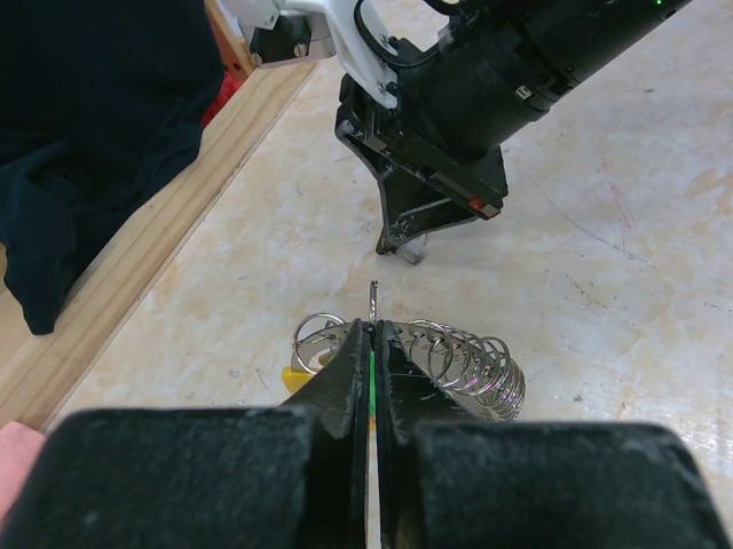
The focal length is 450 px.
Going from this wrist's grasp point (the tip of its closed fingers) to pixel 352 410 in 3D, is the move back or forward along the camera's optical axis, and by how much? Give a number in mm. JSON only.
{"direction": "back", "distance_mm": 71}

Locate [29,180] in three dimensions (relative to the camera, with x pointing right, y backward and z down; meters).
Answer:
(-0.257, -0.331, -0.071)

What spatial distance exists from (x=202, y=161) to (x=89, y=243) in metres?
0.128

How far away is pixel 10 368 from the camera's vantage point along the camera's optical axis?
33.8 centimetres

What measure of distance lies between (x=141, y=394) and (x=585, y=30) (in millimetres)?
369

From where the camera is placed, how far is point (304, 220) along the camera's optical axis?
40.2 cm

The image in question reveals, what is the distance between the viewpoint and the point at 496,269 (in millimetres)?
303

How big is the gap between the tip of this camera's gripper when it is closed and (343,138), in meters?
0.115

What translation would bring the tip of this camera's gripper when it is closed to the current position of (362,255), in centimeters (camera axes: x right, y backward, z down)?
(-0.9, -20.4, -3.5)

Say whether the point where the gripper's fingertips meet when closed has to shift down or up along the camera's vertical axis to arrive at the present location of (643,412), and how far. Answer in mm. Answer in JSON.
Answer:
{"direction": "down", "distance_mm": 50}

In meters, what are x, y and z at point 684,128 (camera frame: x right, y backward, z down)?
(0.223, -0.316, -0.105)

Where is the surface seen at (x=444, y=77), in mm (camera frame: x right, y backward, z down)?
(33, -204, -91)

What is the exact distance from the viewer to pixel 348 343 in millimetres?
122

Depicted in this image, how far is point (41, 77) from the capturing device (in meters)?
0.382

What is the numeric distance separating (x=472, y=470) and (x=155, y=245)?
0.443m

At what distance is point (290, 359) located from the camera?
0.319m

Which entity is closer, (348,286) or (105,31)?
(348,286)

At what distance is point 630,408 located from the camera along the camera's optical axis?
0.227 m

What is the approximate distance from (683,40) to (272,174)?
1.267 ft

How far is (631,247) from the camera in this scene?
27.8 cm

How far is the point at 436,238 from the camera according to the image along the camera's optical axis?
0.337 meters

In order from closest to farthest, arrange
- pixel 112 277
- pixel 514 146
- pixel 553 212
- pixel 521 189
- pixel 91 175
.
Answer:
pixel 553 212, pixel 521 189, pixel 514 146, pixel 112 277, pixel 91 175

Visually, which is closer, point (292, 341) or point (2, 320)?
point (292, 341)

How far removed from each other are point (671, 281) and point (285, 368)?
243 millimetres

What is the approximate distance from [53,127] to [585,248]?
0.479m

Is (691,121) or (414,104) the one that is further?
(691,121)

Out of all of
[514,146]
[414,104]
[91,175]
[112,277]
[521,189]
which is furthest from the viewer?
[91,175]
